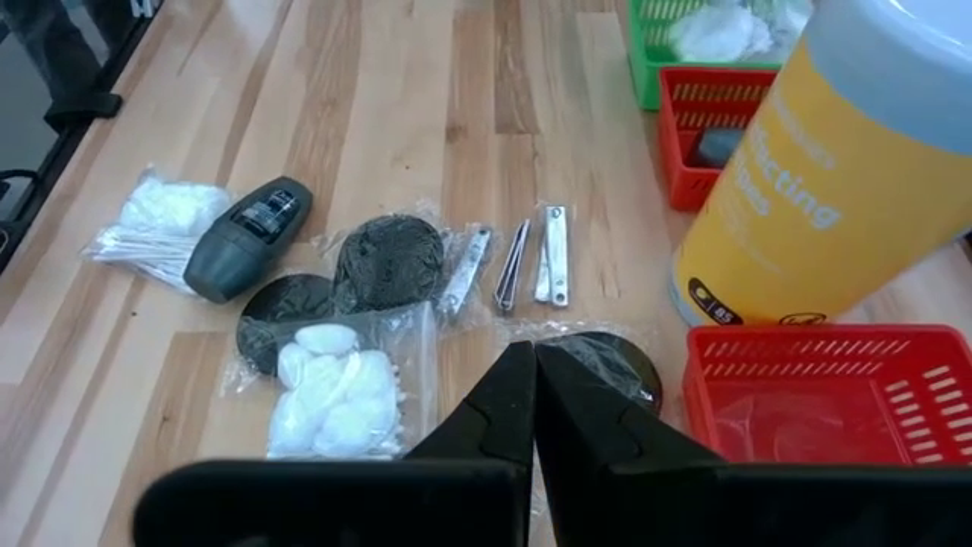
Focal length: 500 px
Question: With pixel x growing to the right, is the x of the dark disc near <292, 303> minus the x of the white lid near <889, 46> positive or negative?
a: positive b: negative
Answer: b

Question: If the white lid near <889, 46> and the dark disc near <292, 303> were packed in a box in reverse order from how the photo shows them, which side would the white lid near <889, 46> be on, left or right?
a: right b: left
Answer: b

Question: Assuming identical actual sizes, which would cover more pixels: the white lid near <889, 46> or the dark disc near <292, 303>?
a: the dark disc b: the white lid
Answer: b

Question: If rows were numbered upward starting from the bottom edge, which of the dark disc near <292, 303> or the white lid near <889, 46> would be in a higher-numbered row?
a: the white lid b: the dark disc
Answer: a

Question: When painting this scene from back to front, would the dark disc near <292, 303> be painted before the white lid near <889, 46>?
a: no b: yes
Answer: b

